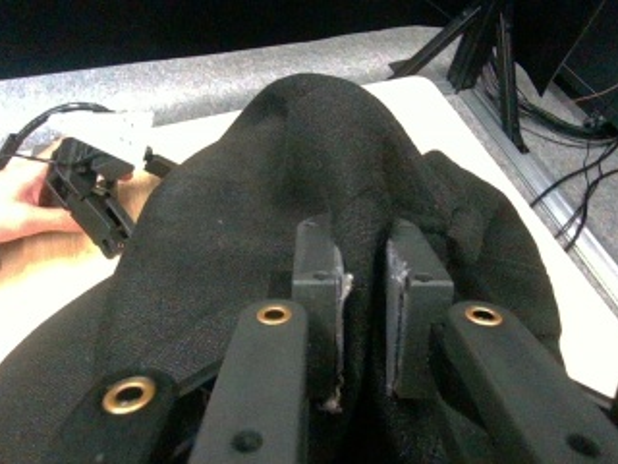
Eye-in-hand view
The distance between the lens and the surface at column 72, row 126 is 30.8 cm.
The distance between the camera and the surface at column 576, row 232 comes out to 123.1 cm.
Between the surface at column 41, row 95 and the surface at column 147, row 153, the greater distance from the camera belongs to the surface at column 41, row 95.
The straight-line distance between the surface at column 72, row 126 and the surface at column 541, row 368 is 33.8 cm.
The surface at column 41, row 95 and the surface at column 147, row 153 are 124.6 cm apart.
